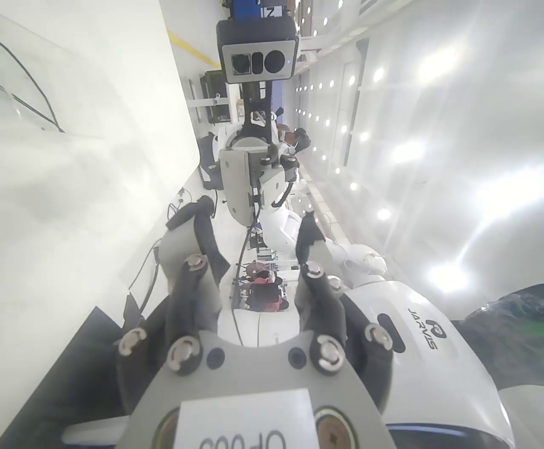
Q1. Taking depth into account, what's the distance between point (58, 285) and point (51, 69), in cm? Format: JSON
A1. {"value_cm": 26.8}

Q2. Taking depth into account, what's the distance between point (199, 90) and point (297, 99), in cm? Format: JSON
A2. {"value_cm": 472.7}

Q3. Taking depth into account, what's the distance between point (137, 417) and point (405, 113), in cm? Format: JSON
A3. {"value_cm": 533.4}

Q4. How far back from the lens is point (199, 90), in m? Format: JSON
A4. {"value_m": 2.771}

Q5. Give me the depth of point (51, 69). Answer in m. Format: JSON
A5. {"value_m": 0.237}

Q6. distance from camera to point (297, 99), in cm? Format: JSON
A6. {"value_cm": 637.6}

